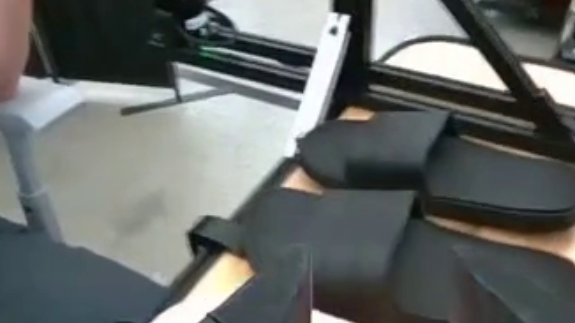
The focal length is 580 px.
To align with the gripper, the black slide at (498, 189) must be shifted in the image frame to the left.
Measured along the camera's axes, the move that sends the black slide at (498, 189) to where the pebbled footbed at (277, 217) is comes to 0.184 meters left, 0.022 meters down and 0.017 meters back.
